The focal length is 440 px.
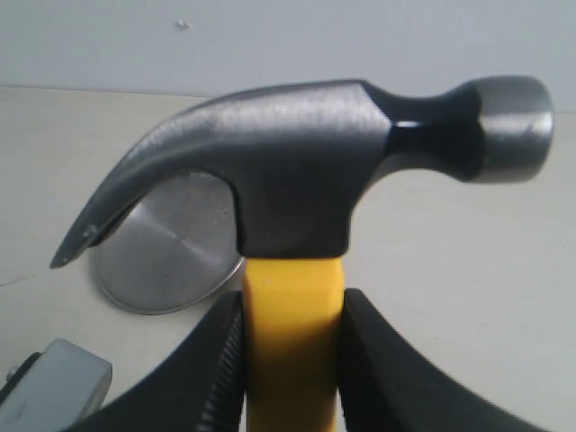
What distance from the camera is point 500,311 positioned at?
1.395ft

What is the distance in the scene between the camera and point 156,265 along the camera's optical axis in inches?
21.73

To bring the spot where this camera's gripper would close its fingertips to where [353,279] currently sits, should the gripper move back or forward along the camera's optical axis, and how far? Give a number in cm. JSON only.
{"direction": "forward", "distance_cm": 36.1}

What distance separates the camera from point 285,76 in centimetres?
65.0

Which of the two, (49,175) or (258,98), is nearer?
(258,98)

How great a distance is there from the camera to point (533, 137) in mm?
90

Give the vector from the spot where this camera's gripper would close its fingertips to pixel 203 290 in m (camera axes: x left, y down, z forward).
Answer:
(0.096, 0.071, 0.388)

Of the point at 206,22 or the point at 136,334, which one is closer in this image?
the point at 136,334

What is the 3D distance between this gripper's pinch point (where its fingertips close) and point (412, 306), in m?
0.36

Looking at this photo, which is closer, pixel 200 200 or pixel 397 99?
pixel 397 99

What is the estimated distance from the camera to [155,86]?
77.1 centimetres

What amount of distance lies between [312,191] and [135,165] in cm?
3.9

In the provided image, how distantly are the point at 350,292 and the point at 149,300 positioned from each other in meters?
0.45

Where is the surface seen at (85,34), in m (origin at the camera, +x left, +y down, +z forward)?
(0.322, -0.262, 0.714)

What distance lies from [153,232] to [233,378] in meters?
0.52

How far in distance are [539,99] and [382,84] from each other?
0.53m

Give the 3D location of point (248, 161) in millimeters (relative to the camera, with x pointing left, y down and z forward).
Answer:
(8, -8, 93)

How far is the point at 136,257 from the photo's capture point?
56.2 cm

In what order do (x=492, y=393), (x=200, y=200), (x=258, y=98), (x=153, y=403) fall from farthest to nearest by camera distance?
(x=200, y=200)
(x=492, y=393)
(x=258, y=98)
(x=153, y=403)

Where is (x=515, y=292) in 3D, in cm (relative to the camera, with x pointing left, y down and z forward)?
(-22.1, 9.1, 43.2)

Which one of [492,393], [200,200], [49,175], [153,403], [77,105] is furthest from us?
[77,105]

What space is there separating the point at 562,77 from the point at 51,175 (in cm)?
72.7

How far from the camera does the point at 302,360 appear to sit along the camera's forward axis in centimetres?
10.6

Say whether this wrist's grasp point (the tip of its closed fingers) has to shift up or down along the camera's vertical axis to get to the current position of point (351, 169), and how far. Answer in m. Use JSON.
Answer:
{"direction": "up", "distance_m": 0.040}

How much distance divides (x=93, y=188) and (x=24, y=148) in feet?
0.68

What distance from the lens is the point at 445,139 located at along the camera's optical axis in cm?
9.3

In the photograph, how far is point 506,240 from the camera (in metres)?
0.47
